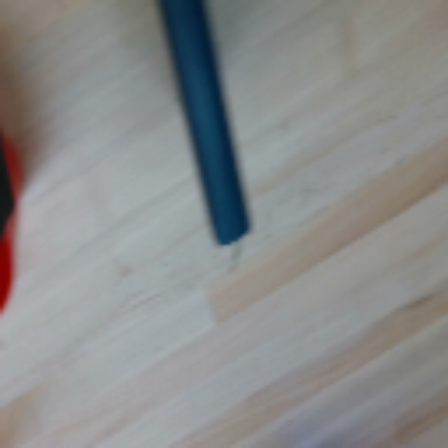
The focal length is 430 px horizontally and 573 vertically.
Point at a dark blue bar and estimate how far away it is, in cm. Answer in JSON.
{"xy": [204, 113], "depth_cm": 18.7}
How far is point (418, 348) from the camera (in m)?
0.449
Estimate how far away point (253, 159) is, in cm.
34.7
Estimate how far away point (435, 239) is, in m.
0.408
